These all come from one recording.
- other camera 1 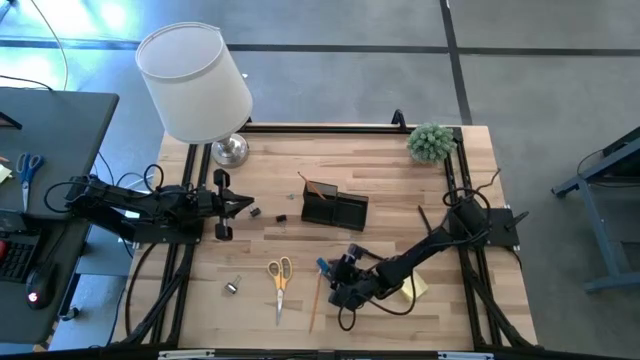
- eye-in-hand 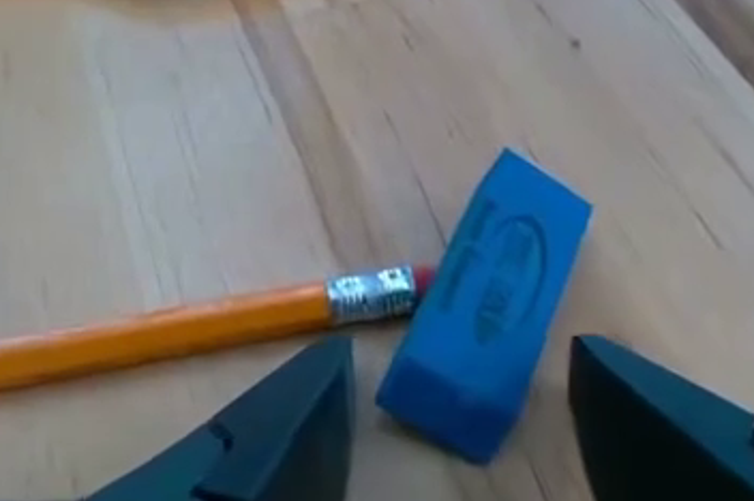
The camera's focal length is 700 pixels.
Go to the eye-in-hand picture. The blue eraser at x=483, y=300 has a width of 20mm.
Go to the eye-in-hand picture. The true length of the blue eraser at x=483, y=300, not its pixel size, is 49mm.
